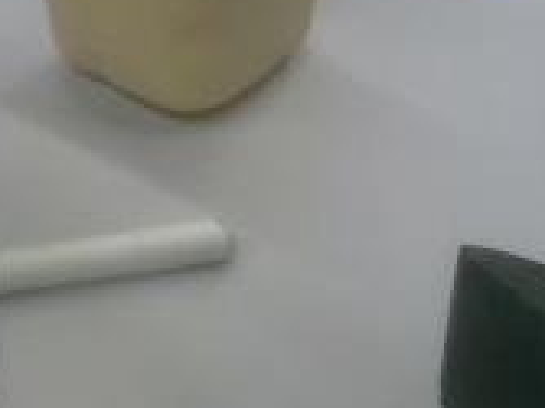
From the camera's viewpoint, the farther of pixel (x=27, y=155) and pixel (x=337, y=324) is pixel (x=27, y=155).
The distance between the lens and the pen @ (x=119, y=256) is 20.6 cm.
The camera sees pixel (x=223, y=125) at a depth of 26.3 cm.
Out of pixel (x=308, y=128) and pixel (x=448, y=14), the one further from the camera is pixel (x=448, y=14).
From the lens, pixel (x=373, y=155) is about 25.9 cm away.
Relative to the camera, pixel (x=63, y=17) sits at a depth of 25.8 cm.
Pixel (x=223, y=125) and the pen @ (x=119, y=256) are 7.7 cm apart.
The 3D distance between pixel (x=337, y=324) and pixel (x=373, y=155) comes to 7.7 cm.
